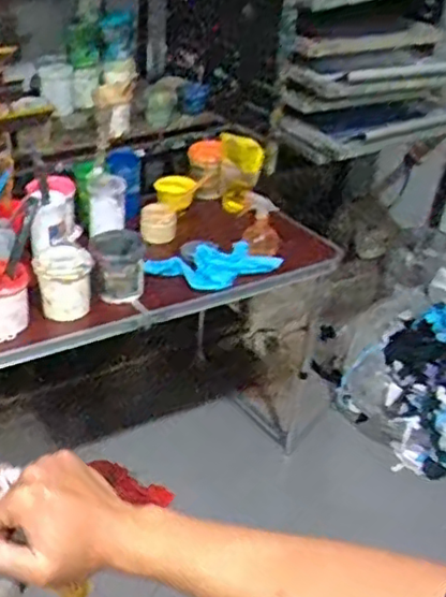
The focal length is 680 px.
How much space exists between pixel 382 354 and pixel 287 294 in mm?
397

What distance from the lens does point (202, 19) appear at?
2.545 meters

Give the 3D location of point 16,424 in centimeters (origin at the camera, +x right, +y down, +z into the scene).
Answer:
(-60.6, 36.5, 194.3)

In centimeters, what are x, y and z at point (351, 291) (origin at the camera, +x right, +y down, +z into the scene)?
(43.5, -0.3, 256.5)

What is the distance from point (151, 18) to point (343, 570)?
243.6cm

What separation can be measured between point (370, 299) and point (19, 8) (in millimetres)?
1440

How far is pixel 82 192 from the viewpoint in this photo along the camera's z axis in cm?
187.4

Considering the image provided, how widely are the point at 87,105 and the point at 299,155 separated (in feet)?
2.407

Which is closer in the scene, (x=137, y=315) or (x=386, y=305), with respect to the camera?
(x=137, y=315)

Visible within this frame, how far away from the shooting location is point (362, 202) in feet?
8.859

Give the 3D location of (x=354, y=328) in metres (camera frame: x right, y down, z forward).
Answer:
(0.426, 0.115, 2.411)

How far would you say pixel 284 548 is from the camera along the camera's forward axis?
461 millimetres

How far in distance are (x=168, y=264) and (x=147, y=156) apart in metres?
0.752

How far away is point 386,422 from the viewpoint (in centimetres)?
224.6

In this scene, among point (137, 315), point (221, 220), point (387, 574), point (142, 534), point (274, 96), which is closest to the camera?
point (387, 574)

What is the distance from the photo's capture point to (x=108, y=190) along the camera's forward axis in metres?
1.898

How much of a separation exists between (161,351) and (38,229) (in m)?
0.639

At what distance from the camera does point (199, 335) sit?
7.317ft

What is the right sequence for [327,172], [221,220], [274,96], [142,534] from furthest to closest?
[327,172], [274,96], [221,220], [142,534]

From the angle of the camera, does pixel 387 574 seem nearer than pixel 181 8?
Yes

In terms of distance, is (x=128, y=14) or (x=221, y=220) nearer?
(x=221, y=220)

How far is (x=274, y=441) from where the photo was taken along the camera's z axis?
2.305 m

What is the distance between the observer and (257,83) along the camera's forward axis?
7.709 ft
